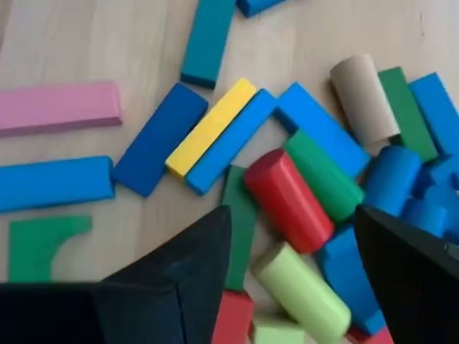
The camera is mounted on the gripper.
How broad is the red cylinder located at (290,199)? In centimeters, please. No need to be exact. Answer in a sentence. The red cylinder located at (290,199) measures 3 cm across.
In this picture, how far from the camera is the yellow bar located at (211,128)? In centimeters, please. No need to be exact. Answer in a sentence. The z-distance from the camera to the yellow bar located at (211,128) is 19 cm.
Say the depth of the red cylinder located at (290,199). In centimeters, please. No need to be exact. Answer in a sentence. The red cylinder located at (290,199) sits 18 cm from the camera.
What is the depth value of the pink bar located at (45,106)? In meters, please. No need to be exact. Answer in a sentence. The pink bar located at (45,106) lies at roughly 0.18 m from the camera.
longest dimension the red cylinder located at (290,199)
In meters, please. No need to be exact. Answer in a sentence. In real life, the red cylinder located at (290,199) is about 0.06 m long.
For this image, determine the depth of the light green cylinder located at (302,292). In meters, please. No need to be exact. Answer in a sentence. Along the camera's viewing axis, the light green cylinder located at (302,292) is 0.18 m out.
